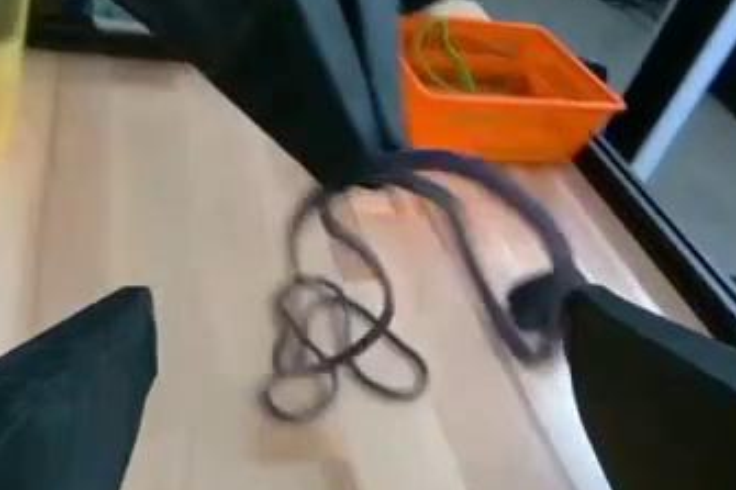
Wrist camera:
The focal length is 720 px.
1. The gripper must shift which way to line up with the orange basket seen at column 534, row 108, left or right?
right
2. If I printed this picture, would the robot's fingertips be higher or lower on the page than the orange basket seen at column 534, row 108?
lower
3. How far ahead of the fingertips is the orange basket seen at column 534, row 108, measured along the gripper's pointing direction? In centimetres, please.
around 33.8 cm
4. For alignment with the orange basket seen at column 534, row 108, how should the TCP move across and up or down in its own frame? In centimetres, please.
13.1 cm to the right, 4.7 cm down
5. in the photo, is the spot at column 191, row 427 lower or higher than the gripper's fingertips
lower
